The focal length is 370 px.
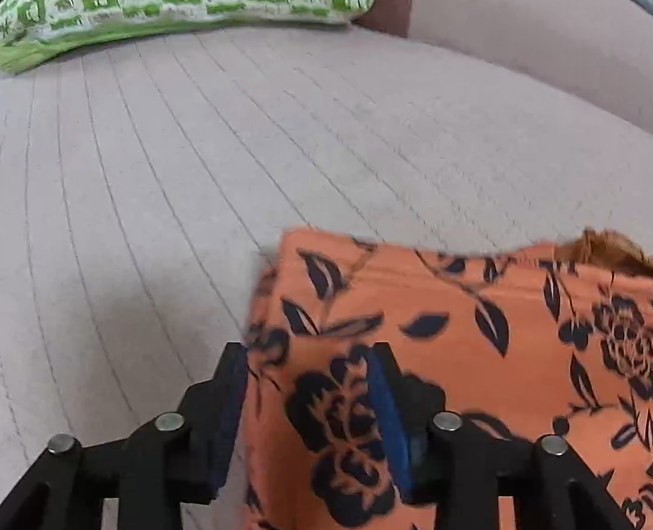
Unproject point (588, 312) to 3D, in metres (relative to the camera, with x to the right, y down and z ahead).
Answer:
(0.160, 0.029, 0.181)

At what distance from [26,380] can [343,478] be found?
0.171m

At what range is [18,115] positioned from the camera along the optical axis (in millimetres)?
268

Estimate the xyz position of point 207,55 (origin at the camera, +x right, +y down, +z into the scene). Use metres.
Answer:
(-0.126, -0.229, 0.338)

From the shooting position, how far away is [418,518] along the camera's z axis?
11.9cm

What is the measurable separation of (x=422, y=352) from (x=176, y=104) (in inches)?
11.10

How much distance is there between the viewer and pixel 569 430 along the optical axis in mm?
140

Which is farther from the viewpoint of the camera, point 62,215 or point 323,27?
point 323,27

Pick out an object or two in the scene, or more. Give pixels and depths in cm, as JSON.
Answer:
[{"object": "orange floral garment", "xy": [515, 385], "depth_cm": 15.3}, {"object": "rust-coloured scrap", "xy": [613, 254], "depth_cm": 20.7}, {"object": "quilted pink sofa seat", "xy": [125, 236], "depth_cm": 20.2}]

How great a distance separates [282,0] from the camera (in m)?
0.334

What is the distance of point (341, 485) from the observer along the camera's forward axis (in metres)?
0.124

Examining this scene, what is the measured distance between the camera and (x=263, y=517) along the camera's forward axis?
0.352 ft

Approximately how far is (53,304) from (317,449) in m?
0.167

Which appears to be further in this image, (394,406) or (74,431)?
(74,431)

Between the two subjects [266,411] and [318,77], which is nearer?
[266,411]

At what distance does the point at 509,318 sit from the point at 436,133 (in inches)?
7.55

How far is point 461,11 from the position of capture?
0.416 metres

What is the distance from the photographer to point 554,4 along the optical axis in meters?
0.377
